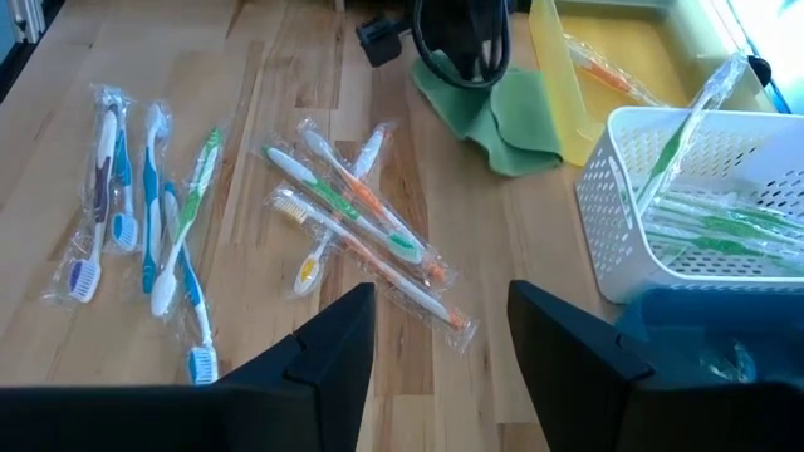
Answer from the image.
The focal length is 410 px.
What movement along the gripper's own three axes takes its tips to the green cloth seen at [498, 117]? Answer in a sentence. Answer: It needs 8 cm to the right, 1 cm up and 32 cm forward.
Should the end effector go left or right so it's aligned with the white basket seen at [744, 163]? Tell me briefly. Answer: Should be right.
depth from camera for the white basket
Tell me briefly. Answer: Around 37 cm.
